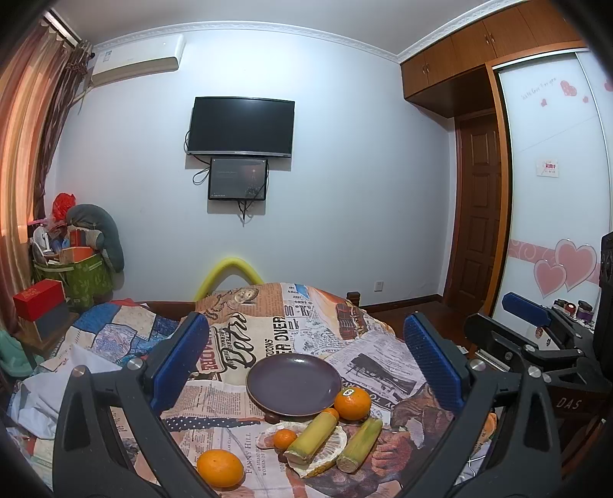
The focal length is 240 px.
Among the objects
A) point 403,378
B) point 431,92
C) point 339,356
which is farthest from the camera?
point 431,92

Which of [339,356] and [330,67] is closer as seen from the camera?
[339,356]

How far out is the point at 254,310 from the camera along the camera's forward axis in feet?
2.506

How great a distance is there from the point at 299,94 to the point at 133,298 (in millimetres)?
2063

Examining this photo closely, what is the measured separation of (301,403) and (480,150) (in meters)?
2.457

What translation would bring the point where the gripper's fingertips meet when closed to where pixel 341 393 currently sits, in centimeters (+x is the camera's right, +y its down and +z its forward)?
(6.1, 22.6, 22.8)

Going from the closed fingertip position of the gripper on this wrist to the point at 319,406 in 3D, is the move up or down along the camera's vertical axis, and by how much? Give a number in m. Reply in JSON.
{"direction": "down", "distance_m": 0.262}

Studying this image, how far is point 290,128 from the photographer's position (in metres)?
1.525

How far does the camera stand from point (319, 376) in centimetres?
45.9

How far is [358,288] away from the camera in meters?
2.018

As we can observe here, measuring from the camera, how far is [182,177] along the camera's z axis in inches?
56.70

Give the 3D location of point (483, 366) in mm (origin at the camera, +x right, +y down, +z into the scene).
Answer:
(66, 44, 61)

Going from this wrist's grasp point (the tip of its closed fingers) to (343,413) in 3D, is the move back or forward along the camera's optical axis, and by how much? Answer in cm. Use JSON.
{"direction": "forward", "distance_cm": 19.9}

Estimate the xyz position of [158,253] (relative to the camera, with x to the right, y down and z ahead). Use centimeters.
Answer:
(-108.0, 4.3, 147.2)

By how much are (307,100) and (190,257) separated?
4.842 feet

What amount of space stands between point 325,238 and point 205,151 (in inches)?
43.20

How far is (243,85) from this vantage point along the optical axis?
1.417 meters

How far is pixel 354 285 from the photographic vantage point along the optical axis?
6.561ft

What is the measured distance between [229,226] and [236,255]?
21.5cm

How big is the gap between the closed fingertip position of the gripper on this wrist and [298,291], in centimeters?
81.5

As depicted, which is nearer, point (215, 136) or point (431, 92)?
point (215, 136)

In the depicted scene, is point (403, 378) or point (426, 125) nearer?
point (403, 378)

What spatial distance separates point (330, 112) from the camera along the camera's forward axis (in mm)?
1646

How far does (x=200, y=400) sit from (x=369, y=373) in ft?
1.215

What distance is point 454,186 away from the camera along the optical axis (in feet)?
6.831

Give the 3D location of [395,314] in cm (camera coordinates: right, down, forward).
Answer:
(83.8, 64.4, 207.4)

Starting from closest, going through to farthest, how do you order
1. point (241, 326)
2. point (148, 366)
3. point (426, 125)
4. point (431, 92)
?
1. point (148, 366)
2. point (241, 326)
3. point (431, 92)
4. point (426, 125)
